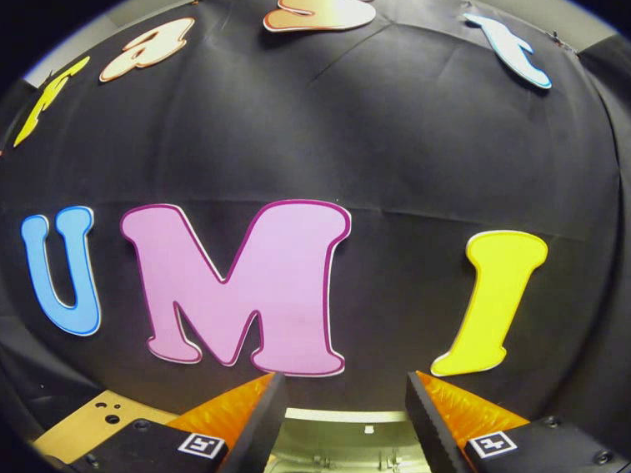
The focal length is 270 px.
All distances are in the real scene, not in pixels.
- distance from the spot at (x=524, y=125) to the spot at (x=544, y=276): 28.6 cm
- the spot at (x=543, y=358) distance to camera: 34.2 cm
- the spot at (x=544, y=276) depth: 31.8 cm
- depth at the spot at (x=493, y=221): 31.4 cm
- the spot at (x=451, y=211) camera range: 31.8 cm
